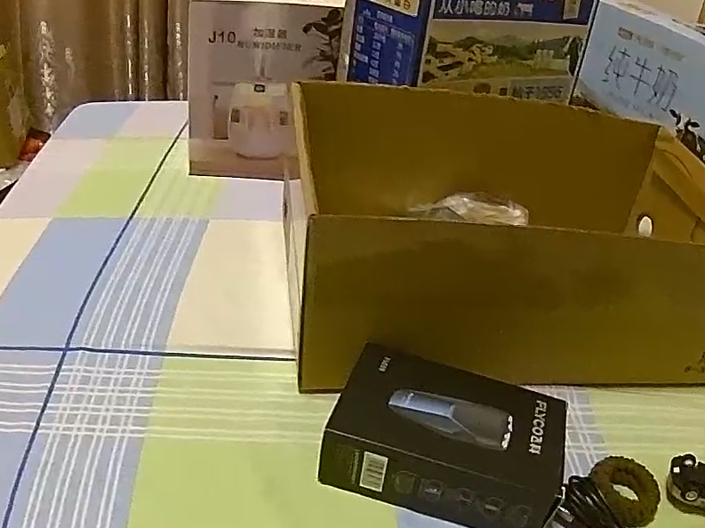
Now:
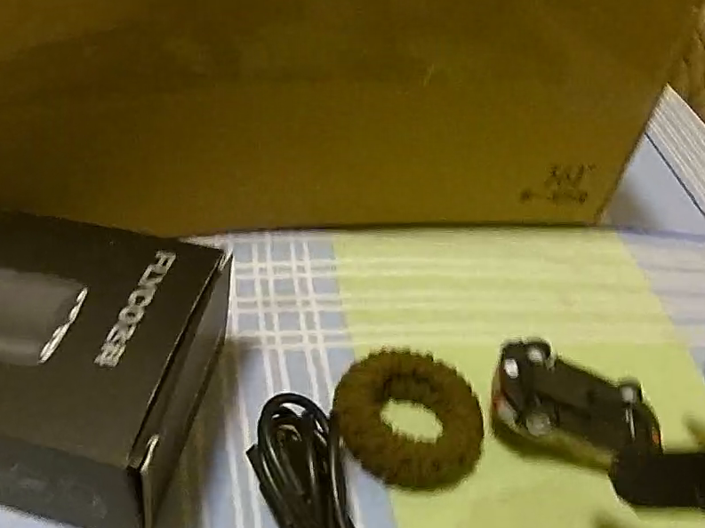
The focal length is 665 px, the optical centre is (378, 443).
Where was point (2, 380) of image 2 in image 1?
[487, 456]
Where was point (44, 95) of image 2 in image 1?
[472, 306]
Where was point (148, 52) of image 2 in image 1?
[529, 293]
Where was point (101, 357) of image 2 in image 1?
[531, 449]
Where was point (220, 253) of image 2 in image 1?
[565, 404]
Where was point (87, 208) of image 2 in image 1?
[469, 365]
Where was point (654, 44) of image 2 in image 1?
out of view
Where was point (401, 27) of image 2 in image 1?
[644, 287]
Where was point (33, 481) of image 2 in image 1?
[494, 505]
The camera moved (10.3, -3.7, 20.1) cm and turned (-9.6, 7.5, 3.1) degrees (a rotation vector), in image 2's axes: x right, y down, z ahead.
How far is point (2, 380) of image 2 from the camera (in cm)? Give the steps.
In image 1: (487, 456)
Lens distortion: too large to triangulate
Depth by eye ≈ 14.4 cm
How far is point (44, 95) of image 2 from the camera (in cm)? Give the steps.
In image 1: (472, 306)
Lens distortion: too large to triangulate
Depth by eye ≈ 16.6 cm
